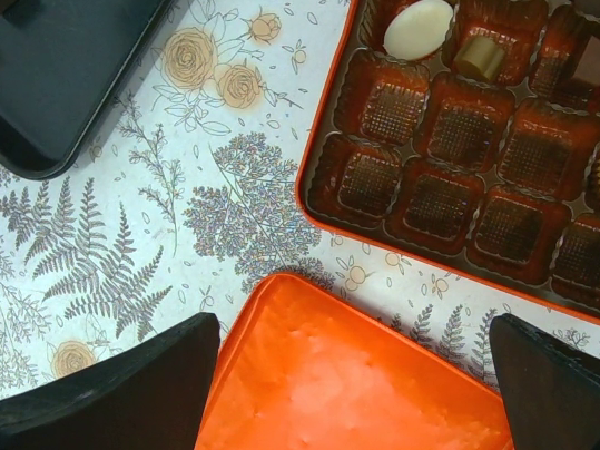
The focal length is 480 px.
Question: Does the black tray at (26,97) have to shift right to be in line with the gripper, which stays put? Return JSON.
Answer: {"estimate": true}

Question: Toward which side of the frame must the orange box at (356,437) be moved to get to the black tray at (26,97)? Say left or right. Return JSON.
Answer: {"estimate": "left"}

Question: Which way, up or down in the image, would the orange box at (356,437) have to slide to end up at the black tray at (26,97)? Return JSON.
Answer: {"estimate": "up"}

